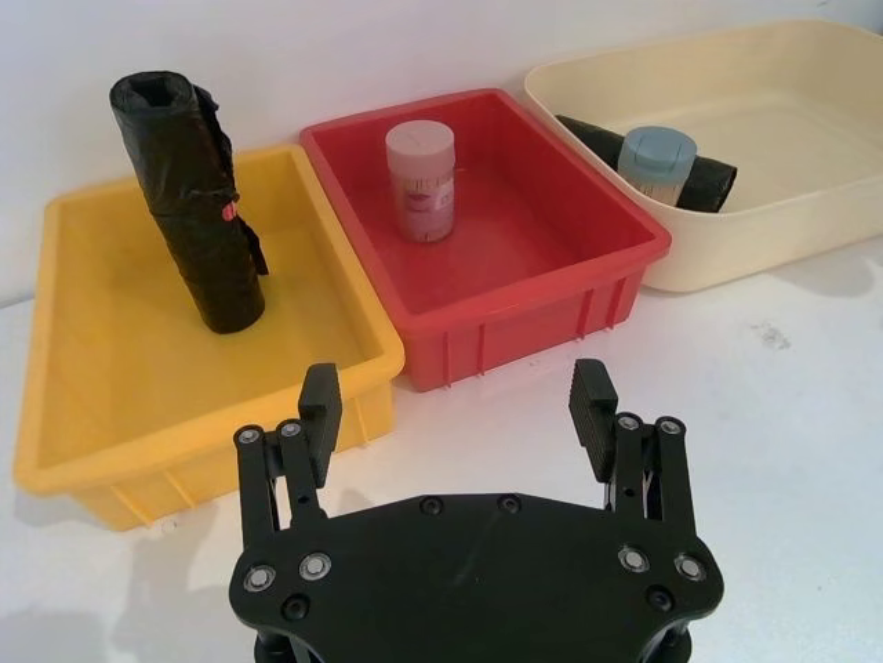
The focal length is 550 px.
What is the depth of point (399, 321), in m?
0.293
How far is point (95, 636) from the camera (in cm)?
24.4
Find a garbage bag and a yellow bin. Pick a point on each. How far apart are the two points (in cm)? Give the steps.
Garbage bag: at (180, 148), depth ~ 27.9 cm
Yellow bin: at (140, 397), depth ~ 34.6 cm
Gap in the image plane ~ 14.8 cm
Depth gap = 34.6 - 27.9 = 6.7 cm
Distance = sqrt(gap in the image plane**2 + depth gap**2) = sqrt(14.8**2 + 6.7**2) = 16.2 cm
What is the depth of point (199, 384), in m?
0.353
